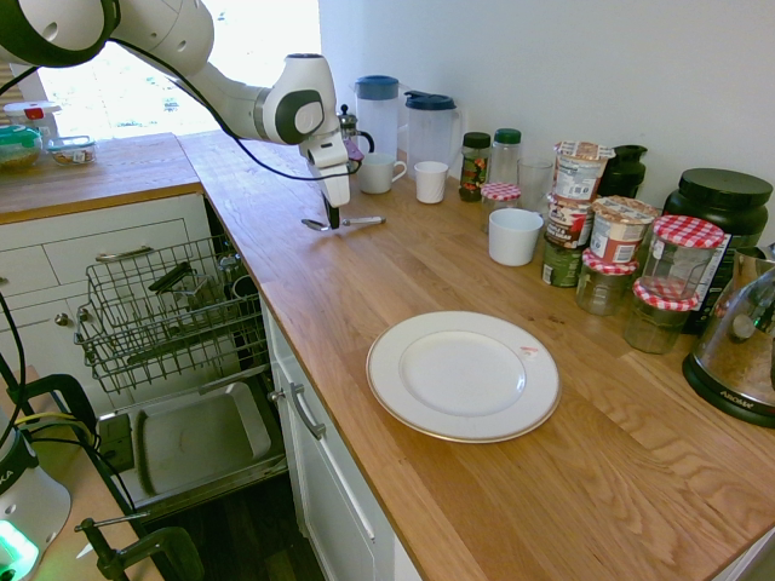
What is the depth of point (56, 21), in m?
0.40
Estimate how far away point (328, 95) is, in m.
0.82
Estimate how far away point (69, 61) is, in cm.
42.3
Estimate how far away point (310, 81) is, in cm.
78.1
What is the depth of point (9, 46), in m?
0.40
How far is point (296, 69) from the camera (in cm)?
76.9
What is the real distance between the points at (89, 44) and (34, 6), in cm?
4.8
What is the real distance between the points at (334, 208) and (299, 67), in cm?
28.8
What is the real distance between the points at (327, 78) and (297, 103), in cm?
9.9
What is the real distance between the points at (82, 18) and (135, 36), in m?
0.13
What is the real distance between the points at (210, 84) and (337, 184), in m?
0.26
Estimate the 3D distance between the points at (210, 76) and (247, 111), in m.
0.07
